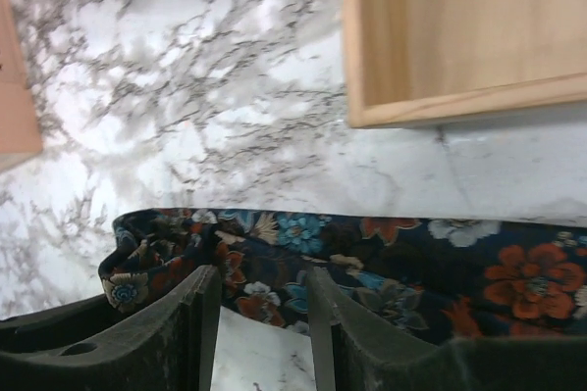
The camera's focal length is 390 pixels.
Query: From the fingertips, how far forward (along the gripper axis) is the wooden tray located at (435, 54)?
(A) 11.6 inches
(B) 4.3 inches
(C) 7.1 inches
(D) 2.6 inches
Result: D
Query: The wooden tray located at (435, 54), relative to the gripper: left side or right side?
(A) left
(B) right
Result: B
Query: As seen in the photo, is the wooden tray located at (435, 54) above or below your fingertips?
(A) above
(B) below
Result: A
